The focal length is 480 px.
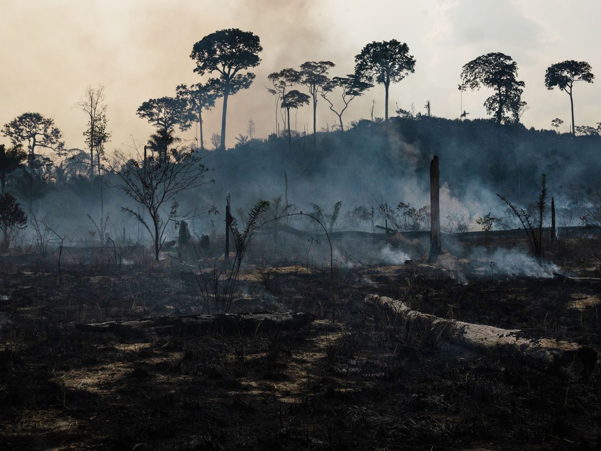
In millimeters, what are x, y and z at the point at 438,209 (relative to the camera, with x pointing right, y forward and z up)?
(4751, 16474, 548)

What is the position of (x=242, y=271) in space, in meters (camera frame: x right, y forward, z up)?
(-1.81, 14.97, -1.44)

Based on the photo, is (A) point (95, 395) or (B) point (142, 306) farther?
(B) point (142, 306)

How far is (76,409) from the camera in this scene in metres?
4.56

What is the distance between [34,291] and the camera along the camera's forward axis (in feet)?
38.8

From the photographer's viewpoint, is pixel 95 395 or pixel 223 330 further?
pixel 223 330

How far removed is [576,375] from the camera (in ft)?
17.1

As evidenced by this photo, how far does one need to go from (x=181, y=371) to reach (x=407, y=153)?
41.5m

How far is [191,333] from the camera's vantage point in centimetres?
763

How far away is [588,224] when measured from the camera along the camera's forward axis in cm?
2482

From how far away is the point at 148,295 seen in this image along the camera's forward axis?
11493 mm

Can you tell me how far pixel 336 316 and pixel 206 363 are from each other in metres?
3.55

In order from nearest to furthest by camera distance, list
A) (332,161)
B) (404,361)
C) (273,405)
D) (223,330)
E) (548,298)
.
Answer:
(273,405) → (404,361) → (223,330) → (548,298) → (332,161)

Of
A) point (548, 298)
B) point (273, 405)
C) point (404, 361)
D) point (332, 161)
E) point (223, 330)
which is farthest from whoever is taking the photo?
point (332, 161)

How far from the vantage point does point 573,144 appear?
49.5 meters

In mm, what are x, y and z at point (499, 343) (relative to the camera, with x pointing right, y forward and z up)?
(2570, 6185, -1528)

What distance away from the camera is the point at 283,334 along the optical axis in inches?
301

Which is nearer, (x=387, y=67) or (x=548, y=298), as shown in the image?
(x=548, y=298)

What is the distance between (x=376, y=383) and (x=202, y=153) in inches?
1982

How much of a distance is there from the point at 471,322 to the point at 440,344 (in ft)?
4.53

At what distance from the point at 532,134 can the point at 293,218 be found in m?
30.3

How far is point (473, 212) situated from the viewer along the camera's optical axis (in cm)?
3757

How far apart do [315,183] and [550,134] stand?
2682 centimetres
